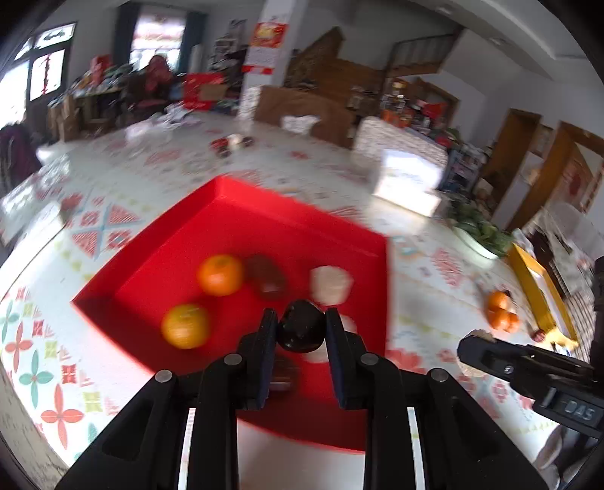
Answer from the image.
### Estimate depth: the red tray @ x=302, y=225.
289 millimetres

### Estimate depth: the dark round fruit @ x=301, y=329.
110 millimetres

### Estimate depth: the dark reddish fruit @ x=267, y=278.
189 millimetres

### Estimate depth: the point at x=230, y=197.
292 millimetres

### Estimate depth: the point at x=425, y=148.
805 millimetres

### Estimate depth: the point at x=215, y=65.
1998 millimetres

